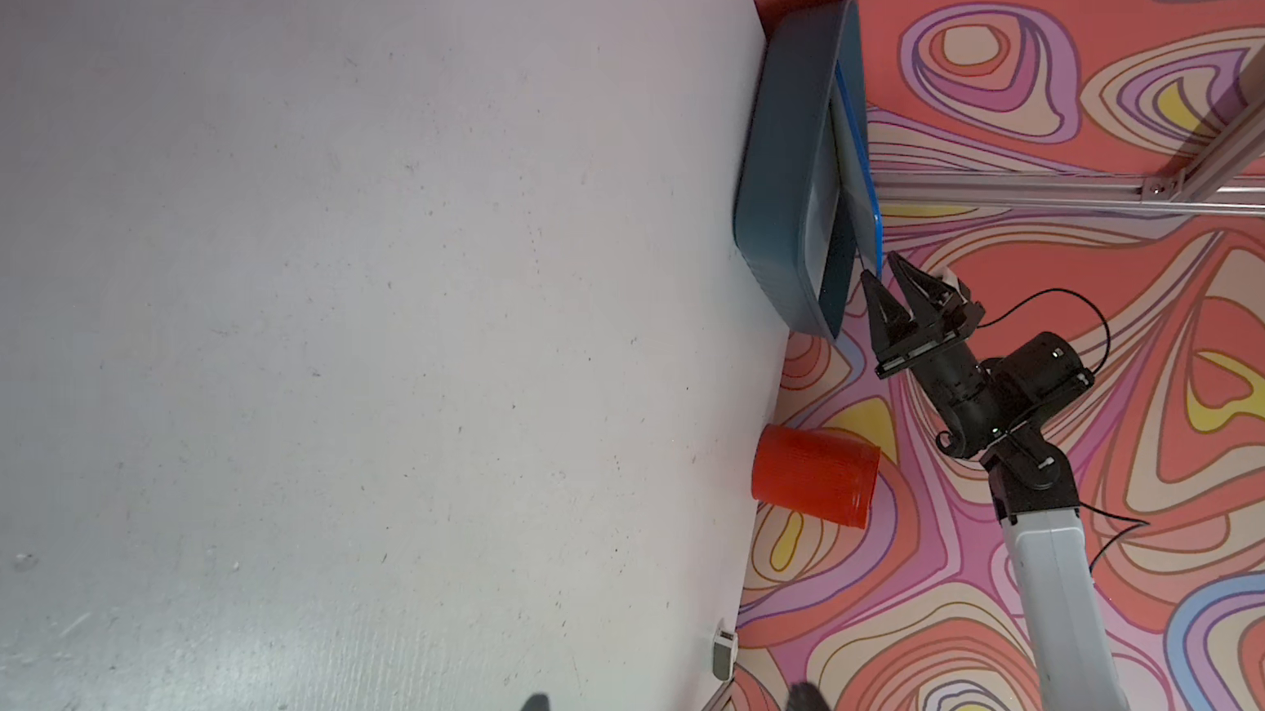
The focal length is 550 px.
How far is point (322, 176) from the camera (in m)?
0.174
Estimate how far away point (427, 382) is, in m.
0.226
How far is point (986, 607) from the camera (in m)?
0.741
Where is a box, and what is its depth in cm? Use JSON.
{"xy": [786, 149], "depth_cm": 48.4}
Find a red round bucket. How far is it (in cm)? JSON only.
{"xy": [814, 474], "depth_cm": 72.1}
